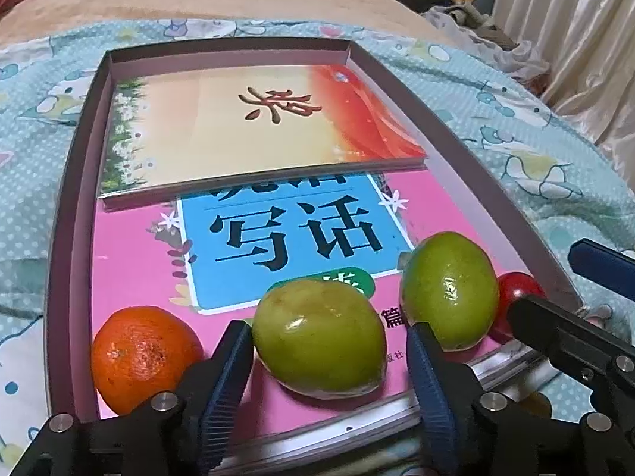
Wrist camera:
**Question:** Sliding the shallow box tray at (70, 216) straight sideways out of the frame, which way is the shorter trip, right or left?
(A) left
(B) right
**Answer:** A

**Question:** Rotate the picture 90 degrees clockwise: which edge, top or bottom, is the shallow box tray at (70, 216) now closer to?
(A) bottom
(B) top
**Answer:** B

